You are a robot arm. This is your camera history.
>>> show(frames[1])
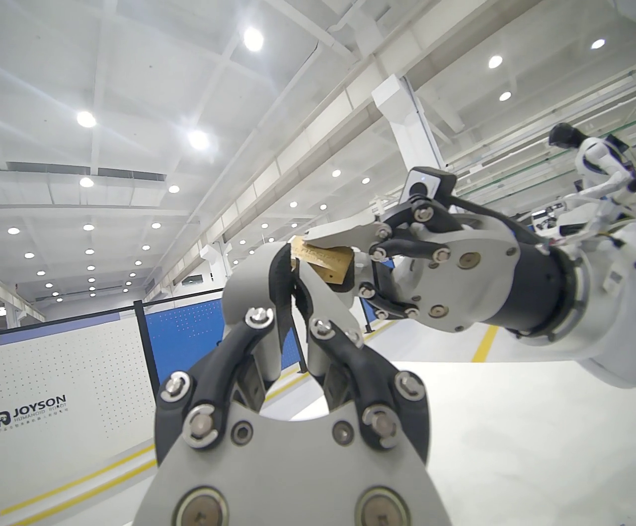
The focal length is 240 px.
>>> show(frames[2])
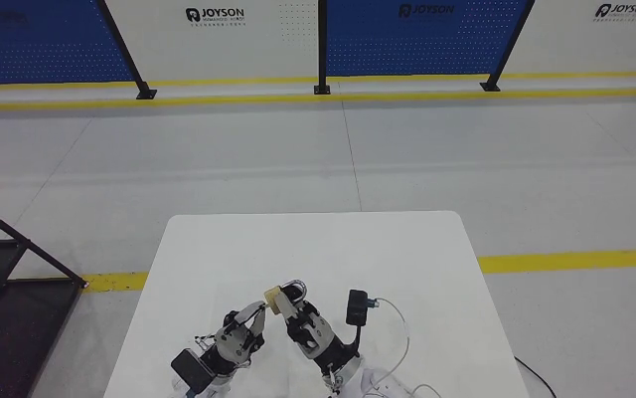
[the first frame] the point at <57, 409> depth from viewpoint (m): 1.420
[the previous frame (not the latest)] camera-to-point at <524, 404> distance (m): 0.330
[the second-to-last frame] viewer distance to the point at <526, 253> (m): 0.157
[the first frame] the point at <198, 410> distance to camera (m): 0.065
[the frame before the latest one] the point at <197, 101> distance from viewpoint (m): 3.551
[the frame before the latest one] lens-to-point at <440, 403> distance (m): 0.422
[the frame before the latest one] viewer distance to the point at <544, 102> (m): 4.044
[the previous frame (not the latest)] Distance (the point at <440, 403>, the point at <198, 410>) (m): 0.503
